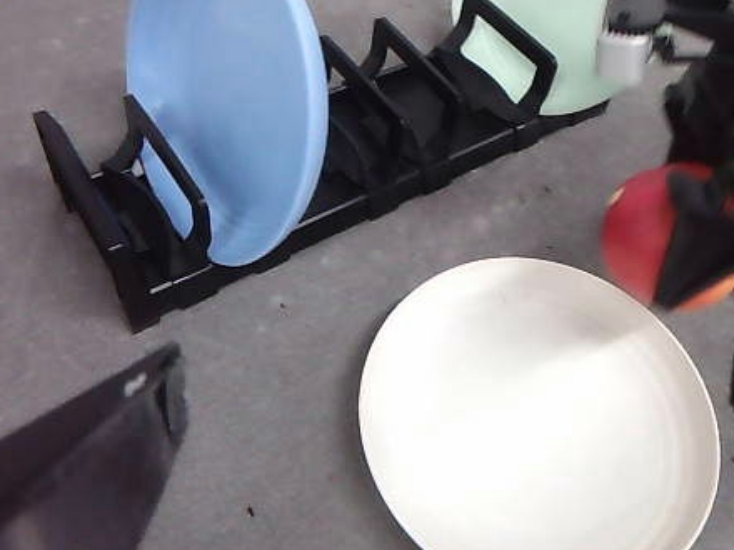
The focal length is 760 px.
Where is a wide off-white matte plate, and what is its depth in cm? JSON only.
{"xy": [541, 440], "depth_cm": 43.3}
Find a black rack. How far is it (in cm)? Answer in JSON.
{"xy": [402, 137], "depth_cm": 50.1}
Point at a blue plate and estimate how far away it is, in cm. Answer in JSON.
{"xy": [226, 62], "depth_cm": 47.1}
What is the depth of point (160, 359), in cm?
11.4
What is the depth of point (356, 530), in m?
0.391
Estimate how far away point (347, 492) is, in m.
0.403
